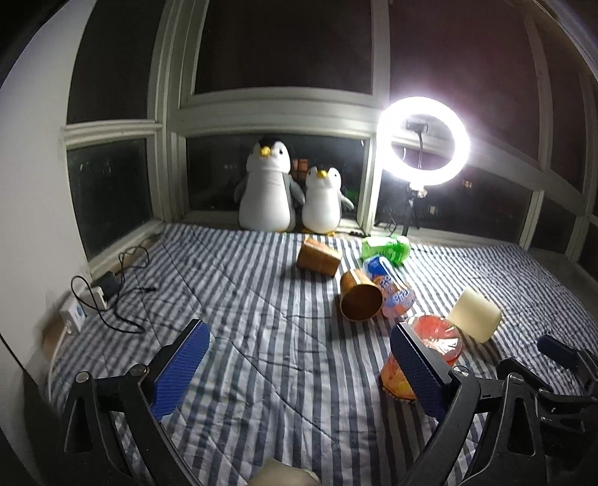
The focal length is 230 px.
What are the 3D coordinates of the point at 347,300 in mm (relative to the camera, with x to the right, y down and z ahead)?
(88, 82, 408)

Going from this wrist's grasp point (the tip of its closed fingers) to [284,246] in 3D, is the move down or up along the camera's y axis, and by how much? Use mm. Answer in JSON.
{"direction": "up", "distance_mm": 59}

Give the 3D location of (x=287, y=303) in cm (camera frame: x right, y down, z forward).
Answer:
(-2.3, 9.3, 43.8)

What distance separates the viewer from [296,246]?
0.652 m

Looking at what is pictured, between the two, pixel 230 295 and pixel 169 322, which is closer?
pixel 169 322

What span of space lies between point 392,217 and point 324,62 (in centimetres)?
62.0

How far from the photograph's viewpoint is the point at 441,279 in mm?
530

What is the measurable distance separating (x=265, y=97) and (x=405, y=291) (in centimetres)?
69.9

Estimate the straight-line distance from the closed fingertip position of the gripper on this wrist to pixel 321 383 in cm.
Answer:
21.0

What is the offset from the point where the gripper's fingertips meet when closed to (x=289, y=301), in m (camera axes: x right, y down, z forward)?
(-0.019, 0.056, 0.311)

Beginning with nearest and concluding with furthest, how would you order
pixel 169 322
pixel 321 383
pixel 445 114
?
pixel 321 383 < pixel 169 322 < pixel 445 114

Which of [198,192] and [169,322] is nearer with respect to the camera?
[169,322]

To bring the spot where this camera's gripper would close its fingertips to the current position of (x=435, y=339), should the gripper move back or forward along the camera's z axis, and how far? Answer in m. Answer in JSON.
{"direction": "forward", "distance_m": 0.087}

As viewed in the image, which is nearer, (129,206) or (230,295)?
(230,295)

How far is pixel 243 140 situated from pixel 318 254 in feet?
1.751

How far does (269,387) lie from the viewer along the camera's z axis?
27.1 centimetres

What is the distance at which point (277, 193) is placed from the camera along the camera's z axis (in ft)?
2.234

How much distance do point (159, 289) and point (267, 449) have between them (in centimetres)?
39.0

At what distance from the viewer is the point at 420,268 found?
1.903ft

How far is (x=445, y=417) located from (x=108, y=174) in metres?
0.832

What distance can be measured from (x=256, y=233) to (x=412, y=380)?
670 millimetres

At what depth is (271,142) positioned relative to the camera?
644 mm

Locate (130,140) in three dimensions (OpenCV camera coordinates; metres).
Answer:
(-0.575, -0.390, 0.554)

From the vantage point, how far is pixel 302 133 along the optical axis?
70.2 centimetres

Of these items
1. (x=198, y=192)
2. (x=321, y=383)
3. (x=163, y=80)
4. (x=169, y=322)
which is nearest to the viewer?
(x=321, y=383)

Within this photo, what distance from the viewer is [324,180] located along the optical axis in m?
0.681

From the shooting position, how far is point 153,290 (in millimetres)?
426
